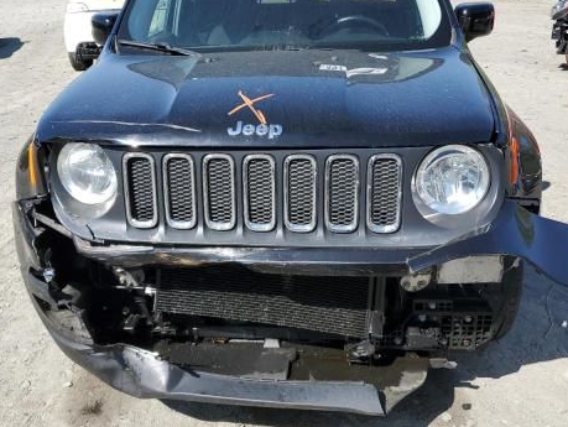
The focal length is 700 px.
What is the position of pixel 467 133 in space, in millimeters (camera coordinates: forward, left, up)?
(2443, -633, 279)

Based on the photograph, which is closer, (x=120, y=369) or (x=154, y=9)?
(x=120, y=369)

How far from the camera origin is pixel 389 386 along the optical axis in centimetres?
266

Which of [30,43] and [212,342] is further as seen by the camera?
[30,43]

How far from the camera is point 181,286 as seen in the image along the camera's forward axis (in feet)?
8.74

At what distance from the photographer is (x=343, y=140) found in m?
2.41

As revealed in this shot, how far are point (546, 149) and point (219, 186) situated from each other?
5173 mm

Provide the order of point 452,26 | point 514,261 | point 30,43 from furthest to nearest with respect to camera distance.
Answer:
point 30,43 > point 452,26 > point 514,261

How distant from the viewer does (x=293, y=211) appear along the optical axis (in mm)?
2496

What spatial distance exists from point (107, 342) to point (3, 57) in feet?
40.7

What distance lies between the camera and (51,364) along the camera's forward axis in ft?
11.1

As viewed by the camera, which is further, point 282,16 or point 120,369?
point 282,16

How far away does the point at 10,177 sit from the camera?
6.12 m

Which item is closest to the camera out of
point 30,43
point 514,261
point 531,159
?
point 514,261

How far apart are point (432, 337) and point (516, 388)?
0.80 m

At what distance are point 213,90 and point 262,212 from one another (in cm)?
56

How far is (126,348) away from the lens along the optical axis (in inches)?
105

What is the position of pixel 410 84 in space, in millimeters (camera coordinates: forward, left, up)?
(2813, -504, 515)

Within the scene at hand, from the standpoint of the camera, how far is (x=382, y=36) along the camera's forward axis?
143 inches

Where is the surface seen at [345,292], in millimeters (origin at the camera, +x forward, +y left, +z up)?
(2597, -226, -290)

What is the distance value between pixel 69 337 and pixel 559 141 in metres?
5.80

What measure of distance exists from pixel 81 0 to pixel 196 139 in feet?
31.9

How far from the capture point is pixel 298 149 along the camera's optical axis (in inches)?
95.6
